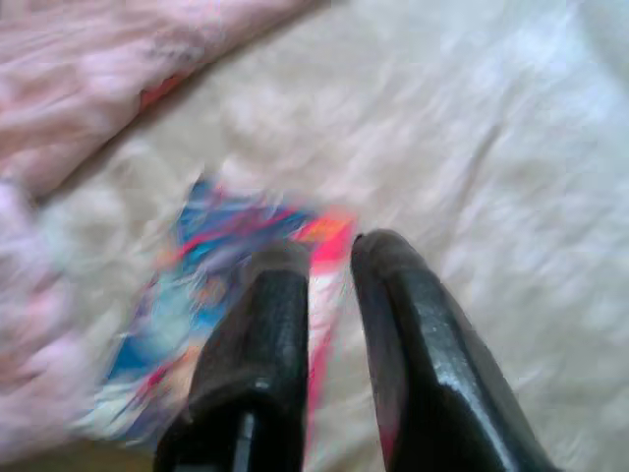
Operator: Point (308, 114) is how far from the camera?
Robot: Point (308, 114) is at a depth of 39.7 centimetres.
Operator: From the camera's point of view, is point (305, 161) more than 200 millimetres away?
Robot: yep
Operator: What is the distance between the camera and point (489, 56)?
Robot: The camera is separated from point (489, 56) by 45.8 centimetres.
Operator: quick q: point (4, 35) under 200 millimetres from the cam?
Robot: nope
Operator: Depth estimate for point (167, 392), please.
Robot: The distance between the lens and point (167, 392) is 27.0 centimetres.
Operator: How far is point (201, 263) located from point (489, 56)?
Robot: Going straight from point (201, 263) to point (489, 56) covers 40.3 centimetres.
